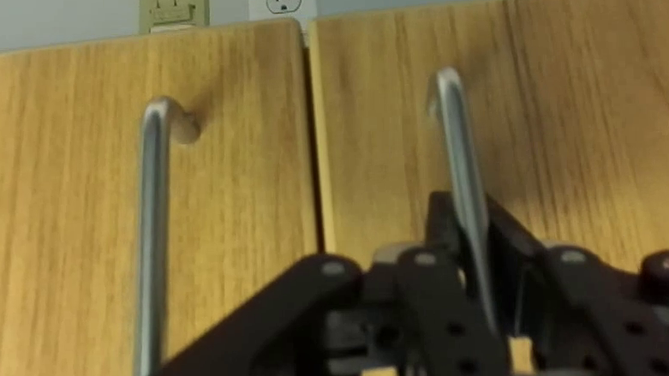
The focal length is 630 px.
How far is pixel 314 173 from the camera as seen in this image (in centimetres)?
18.8

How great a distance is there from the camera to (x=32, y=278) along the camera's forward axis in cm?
18.4

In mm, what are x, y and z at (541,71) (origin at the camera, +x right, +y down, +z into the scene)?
(62, -35, 187)

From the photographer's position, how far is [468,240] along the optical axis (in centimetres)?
14.7

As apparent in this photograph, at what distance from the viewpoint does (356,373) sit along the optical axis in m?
0.13

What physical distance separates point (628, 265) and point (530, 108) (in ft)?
0.17

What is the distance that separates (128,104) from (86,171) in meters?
0.02

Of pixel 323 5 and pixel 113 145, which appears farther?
pixel 323 5

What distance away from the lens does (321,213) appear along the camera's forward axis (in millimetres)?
186

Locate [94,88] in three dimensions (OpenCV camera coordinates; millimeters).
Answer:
(-77, -32, 200)

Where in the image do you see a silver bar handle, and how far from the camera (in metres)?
[462,143], 0.152 metres

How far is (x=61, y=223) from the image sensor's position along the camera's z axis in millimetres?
189

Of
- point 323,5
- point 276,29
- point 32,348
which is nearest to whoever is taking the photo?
point 32,348

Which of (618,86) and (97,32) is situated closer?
(618,86)

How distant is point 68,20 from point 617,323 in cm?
63.8

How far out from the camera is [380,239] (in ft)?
0.58

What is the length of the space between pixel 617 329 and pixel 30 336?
0.15 m

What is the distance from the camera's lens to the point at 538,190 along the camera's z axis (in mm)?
177
